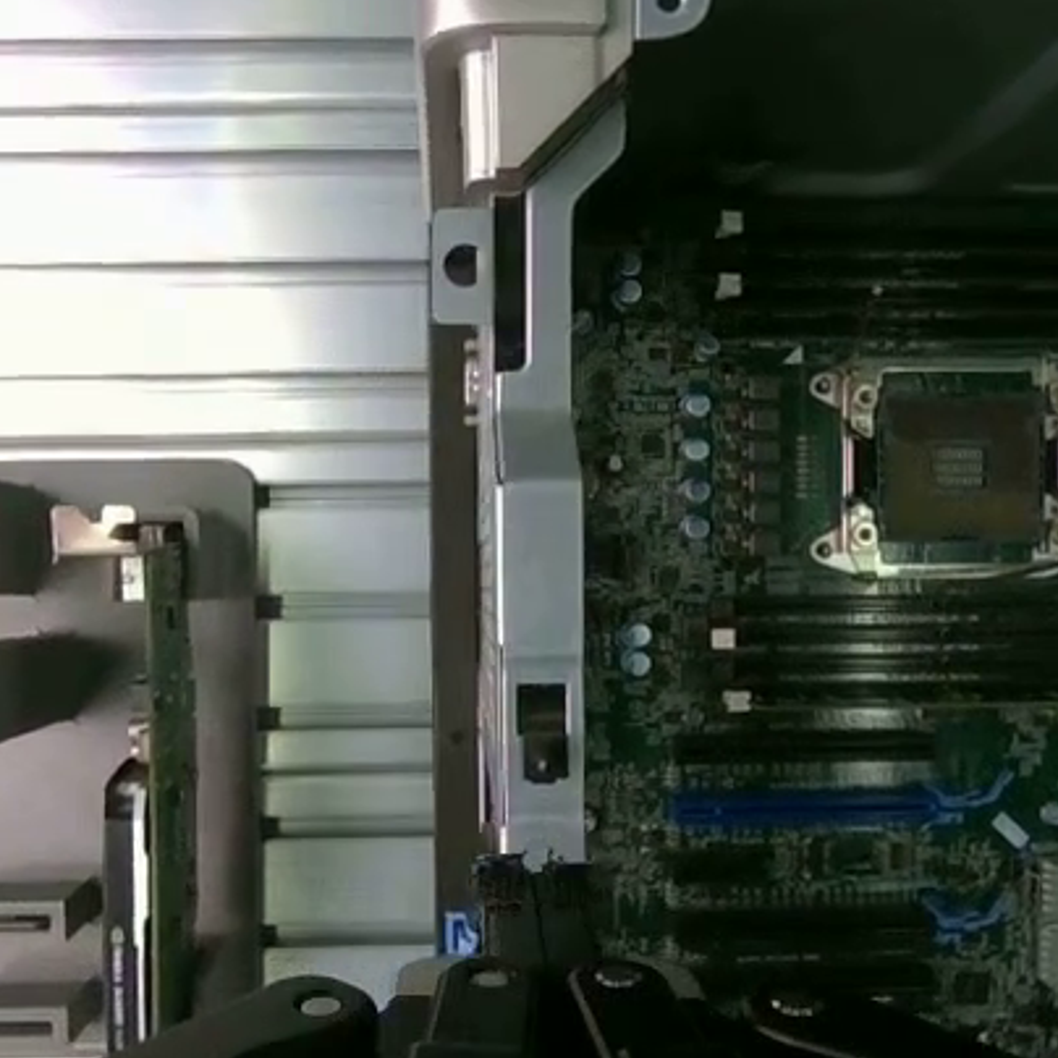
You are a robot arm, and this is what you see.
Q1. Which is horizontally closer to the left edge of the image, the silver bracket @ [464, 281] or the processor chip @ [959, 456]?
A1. The silver bracket.

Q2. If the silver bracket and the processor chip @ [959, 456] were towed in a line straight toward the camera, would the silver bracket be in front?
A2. Yes.

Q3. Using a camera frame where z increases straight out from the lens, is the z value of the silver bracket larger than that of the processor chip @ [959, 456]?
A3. No.

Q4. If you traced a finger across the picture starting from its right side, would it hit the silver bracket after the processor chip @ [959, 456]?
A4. Yes.

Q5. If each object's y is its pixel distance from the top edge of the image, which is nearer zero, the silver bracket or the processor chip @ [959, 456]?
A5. The silver bracket.

